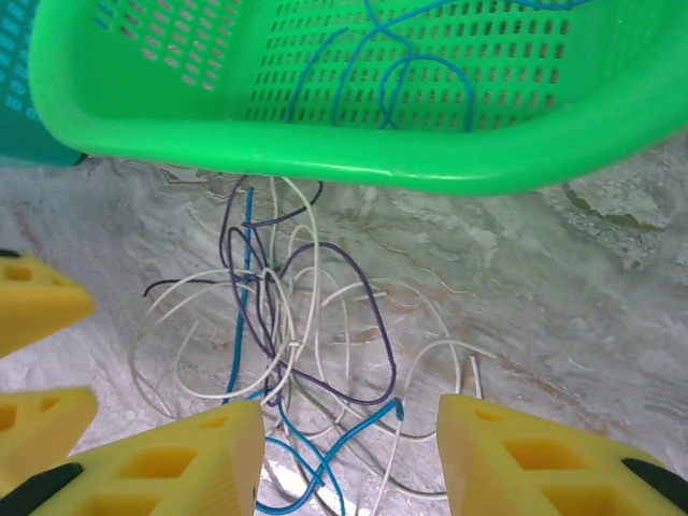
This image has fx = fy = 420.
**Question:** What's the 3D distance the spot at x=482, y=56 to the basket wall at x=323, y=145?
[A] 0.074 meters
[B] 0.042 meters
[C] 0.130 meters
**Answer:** C

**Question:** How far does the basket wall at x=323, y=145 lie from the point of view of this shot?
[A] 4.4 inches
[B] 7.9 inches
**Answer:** A

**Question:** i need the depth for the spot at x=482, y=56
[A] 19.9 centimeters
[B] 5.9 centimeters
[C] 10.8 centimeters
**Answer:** A

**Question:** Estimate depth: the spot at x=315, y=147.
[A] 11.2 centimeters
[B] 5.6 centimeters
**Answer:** A

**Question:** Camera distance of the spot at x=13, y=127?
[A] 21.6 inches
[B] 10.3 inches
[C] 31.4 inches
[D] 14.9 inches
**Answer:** B

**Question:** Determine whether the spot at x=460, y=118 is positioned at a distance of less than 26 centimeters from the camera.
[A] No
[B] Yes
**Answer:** B

